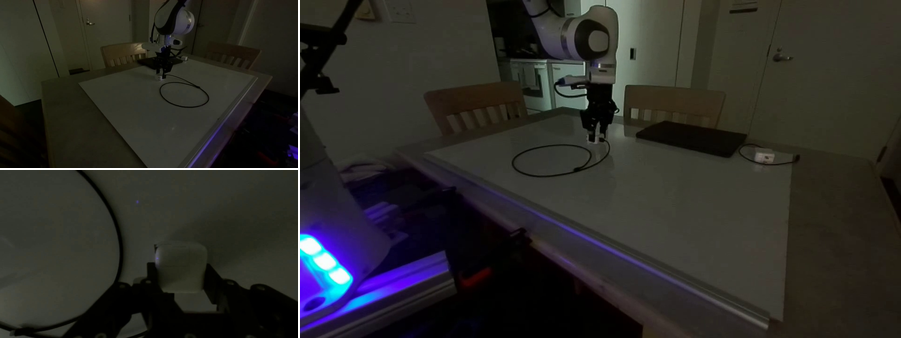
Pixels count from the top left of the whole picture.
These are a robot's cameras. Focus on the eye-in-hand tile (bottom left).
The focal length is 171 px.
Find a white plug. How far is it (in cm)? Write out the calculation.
Pixel: (182, 263)
Opposite edges: (179, 293), (181, 241)
Size in the image = √((181 − 179)² + (293 − 241)²) = 52 px
Real size ≈ 4.6 cm
Distance = focal length × real size ÷ size in the image = 171 × 4.6 ÷ 52 = 15.1 cm
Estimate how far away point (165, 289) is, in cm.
15.4
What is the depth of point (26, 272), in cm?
19.3
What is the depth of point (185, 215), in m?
0.17
